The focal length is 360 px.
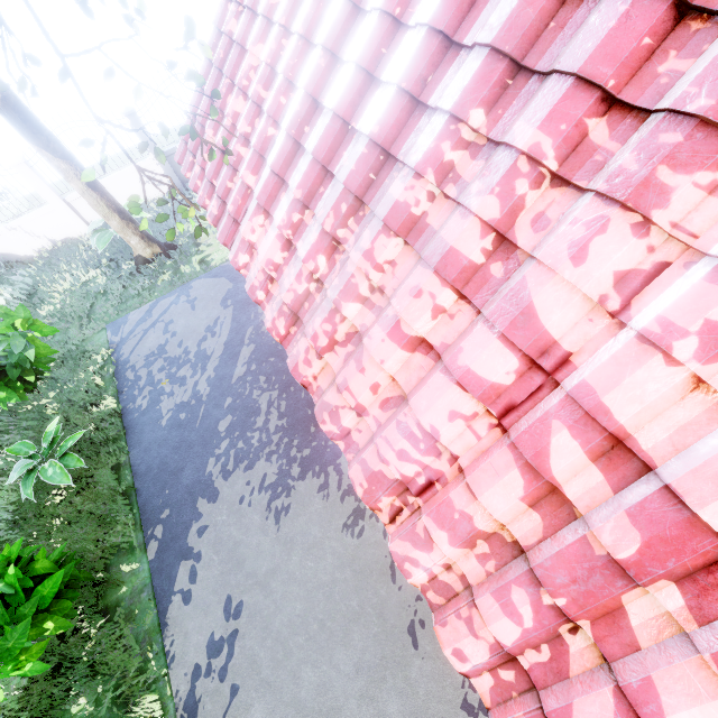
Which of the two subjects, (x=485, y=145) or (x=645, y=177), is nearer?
(x=645, y=177)

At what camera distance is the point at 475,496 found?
2.21 m

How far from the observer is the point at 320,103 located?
3.65 meters

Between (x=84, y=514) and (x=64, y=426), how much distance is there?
221 centimetres

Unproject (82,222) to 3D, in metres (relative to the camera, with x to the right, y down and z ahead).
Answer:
(-8.93, -4.40, 11.59)

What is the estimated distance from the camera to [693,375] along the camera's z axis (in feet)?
5.17

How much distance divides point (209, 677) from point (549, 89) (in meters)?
7.60

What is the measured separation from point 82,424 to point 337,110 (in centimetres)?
812

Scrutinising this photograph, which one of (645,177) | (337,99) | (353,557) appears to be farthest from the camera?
(353,557)

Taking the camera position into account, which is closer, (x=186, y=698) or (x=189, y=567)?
(x=186, y=698)

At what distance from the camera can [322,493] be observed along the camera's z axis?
624 centimetres

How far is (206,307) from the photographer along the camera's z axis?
9156 mm

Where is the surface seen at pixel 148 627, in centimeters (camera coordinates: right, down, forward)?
(-334, 427, 570)

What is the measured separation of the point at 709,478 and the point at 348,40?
4.24m

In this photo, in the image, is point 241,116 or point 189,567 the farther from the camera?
point 189,567

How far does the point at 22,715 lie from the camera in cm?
529

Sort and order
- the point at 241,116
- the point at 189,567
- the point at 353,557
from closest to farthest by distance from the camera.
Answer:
the point at 241,116 < the point at 353,557 < the point at 189,567

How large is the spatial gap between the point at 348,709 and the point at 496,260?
19.3 feet

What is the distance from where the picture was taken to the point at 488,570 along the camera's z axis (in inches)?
86.5

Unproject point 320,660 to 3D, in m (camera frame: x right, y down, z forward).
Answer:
(-0.54, 4.24, 5.05)

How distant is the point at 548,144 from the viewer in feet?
6.56

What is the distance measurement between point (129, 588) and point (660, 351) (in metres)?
7.89

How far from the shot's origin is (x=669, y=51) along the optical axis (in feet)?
5.63
